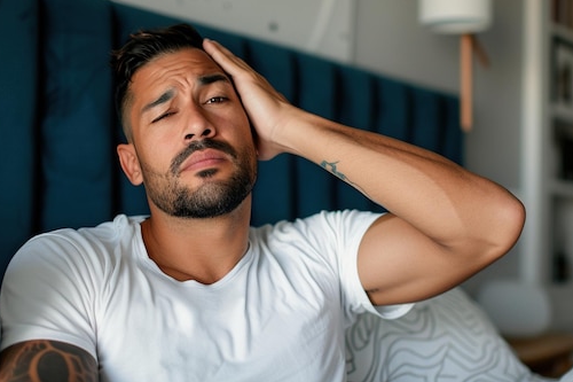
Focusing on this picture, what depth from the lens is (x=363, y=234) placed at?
1.18 m

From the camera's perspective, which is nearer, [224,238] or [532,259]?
[224,238]

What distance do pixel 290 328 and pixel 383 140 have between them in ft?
1.11

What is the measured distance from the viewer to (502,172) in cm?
280

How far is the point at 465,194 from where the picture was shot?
3.51ft

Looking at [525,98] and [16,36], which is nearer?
[16,36]

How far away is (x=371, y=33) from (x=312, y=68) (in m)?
0.47

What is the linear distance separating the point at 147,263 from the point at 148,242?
0.25 ft

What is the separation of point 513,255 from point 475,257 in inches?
72.4

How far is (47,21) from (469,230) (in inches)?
31.1

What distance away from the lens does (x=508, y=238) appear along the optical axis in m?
1.07

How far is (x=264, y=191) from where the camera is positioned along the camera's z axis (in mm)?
1545

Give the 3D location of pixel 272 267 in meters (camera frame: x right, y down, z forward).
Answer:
(-0.02, 0.13, 1.15)

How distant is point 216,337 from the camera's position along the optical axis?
0.99 metres

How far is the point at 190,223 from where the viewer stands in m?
1.10

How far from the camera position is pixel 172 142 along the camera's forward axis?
109 cm

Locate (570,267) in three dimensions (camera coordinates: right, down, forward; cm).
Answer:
(133, 36, 332)

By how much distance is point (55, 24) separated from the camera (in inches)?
47.9

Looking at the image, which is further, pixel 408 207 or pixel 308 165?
pixel 308 165

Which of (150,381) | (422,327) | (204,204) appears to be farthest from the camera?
(422,327)

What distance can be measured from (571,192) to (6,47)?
2.59m

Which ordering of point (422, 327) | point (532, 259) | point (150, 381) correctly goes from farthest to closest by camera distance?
point (532, 259) → point (422, 327) → point (150, 381)

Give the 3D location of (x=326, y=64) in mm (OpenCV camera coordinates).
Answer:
(101, -322, 1796)
